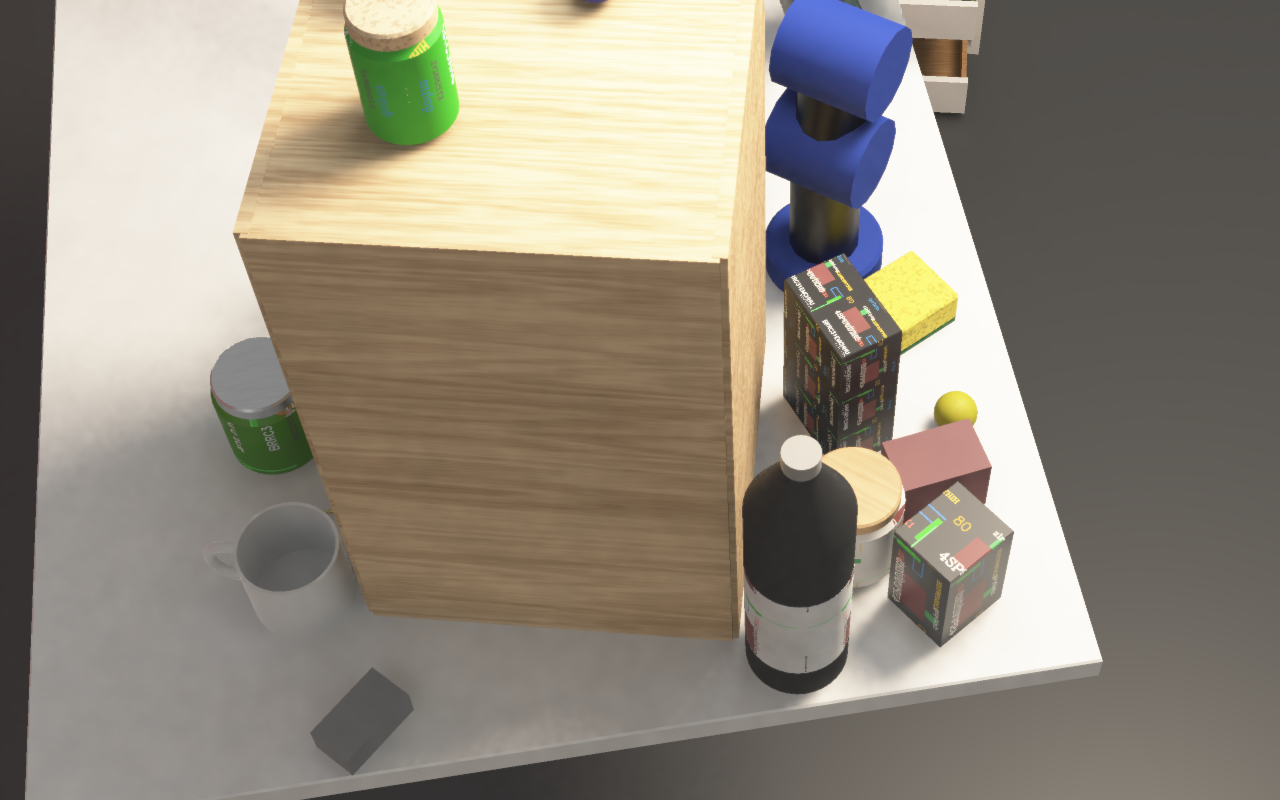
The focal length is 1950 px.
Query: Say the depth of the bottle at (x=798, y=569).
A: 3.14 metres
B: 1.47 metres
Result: B
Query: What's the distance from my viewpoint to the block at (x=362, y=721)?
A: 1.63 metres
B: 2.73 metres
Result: A
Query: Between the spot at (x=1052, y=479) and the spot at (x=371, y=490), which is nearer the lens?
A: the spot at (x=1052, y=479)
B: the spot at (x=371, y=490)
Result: B
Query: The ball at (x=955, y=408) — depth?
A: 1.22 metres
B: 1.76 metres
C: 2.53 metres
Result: B
